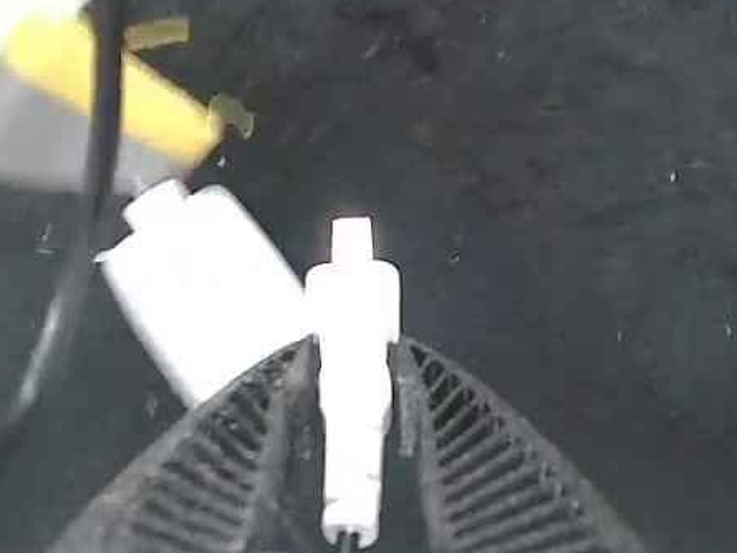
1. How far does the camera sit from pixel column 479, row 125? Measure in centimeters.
17.1 centimeters.
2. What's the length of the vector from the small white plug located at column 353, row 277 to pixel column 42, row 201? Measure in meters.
0.089 meters.
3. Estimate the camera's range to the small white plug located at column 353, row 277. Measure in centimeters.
12.4 centimeters.
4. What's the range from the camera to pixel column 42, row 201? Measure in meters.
0.174 meters.
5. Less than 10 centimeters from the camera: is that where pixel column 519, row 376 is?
Nope.
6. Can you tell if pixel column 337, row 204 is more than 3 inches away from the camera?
Yep.
